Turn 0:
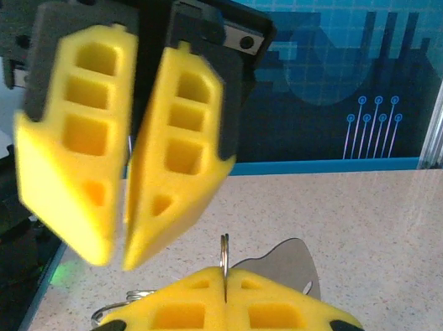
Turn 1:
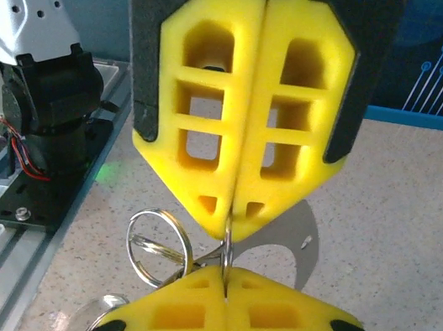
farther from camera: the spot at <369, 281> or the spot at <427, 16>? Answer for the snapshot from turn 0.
the spot at <427, 16>

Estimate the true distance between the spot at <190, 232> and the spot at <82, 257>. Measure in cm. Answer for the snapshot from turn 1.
11.1 centimeters

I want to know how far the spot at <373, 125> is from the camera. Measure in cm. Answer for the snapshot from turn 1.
59.9 centimeters

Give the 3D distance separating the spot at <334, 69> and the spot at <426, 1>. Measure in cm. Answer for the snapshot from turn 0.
20.7 centimeters

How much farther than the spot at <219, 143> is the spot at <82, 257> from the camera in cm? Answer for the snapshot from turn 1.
24.0 centimeters

